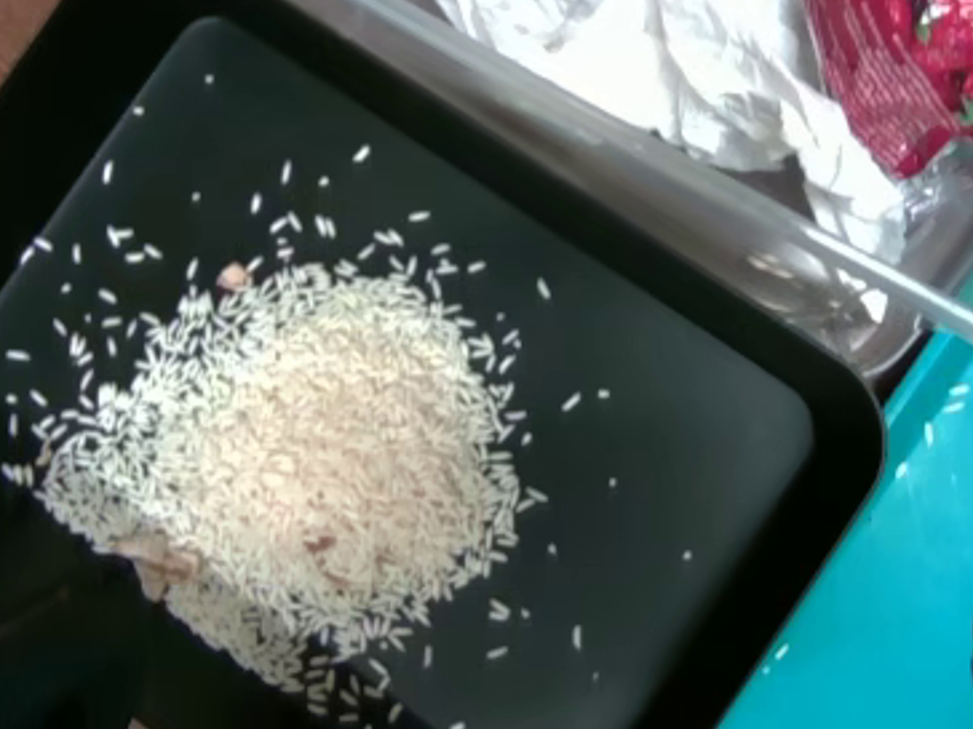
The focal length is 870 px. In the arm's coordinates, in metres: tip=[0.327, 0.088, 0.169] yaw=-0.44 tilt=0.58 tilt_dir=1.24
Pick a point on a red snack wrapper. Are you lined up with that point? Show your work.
Red snack wrapper: pixel (958, 60)
Going straight down, the gripper lands at: (602, 478)
Error right in the image ~ 0.087 m
Error up in the image ~ 0.106 m
Image right, in the arm's axes = (cos(yaw), sin(yaw)) = (cos(-0.44), sin(-0.44)) = (0.905, -0.426)
Image up, in the arm's axes = (-sin(yaw), cos(yaw)) = (0.426, 0.905)
Move = error right * image right + error up * image up = 0.087 * (0.905, -0.426) + 0.106 * (0.426, 0.905) = (0.124, 0.059) m
New position = tip + move = (0.327, 0.088) + (0.124, 0.059) = (0.451, 0.147) m
Length of the move = sqrt(0.124**2 + 0.059**2) = 0.137 m
Lined up (within 0.02 m)? 0.137 >= 0.02, so no
